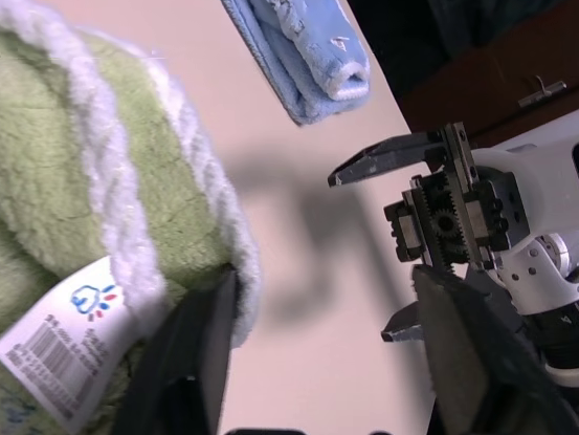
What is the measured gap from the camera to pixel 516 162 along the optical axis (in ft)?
0.786

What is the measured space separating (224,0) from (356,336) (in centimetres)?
27.6

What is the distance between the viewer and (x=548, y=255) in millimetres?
279

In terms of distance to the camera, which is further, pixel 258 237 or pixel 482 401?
pixel 258 237

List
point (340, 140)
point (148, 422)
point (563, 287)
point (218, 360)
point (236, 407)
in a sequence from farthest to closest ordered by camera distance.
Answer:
point (340, 140)
point (563, 287)
point (236, 407)
point (218, 360)
point (148, 422)

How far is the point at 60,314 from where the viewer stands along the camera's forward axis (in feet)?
0.336

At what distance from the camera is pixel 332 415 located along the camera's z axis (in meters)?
0.246

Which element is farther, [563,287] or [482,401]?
[563,287]

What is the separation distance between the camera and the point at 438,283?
10.1 cm

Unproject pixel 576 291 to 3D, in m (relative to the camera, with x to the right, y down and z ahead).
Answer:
(0.196, 0.051, 0.280)

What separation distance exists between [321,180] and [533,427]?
29.0cm

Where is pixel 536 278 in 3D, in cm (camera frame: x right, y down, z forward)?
(17.3, 4.3, 28.8)

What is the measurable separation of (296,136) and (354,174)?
16.2cm

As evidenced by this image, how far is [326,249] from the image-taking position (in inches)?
12.27

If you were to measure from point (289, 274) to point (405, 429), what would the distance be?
6.21 inches

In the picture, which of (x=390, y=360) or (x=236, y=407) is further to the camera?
(x=390, y=360)

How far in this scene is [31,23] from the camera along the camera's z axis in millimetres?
106

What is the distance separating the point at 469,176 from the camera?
223 millimetres

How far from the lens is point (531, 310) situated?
0.301 metres

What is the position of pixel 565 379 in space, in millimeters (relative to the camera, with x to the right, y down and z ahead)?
(204, 120, 300)

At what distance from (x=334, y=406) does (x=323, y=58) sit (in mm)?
240

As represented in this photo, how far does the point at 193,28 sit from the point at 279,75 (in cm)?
7.7

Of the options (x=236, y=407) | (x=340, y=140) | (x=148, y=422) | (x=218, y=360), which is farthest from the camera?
(x=340, y=140)
